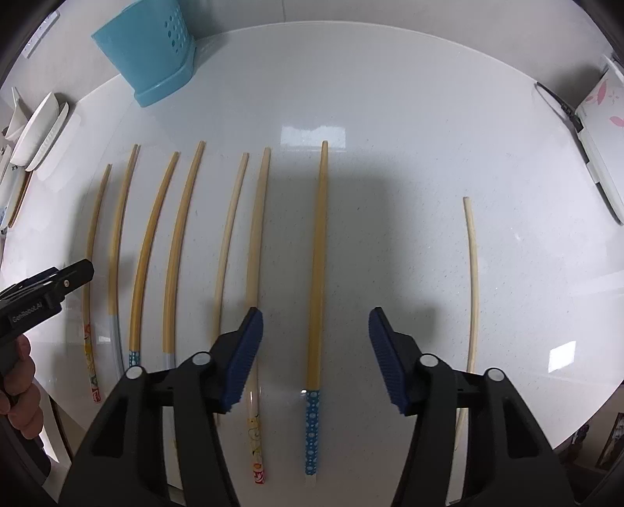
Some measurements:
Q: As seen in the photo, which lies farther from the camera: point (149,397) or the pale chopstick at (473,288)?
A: pale chopstick at (473,288)
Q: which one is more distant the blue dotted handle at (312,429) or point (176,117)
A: point (176,117)
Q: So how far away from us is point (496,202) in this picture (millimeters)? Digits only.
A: 152
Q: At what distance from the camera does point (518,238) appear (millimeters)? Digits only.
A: 145
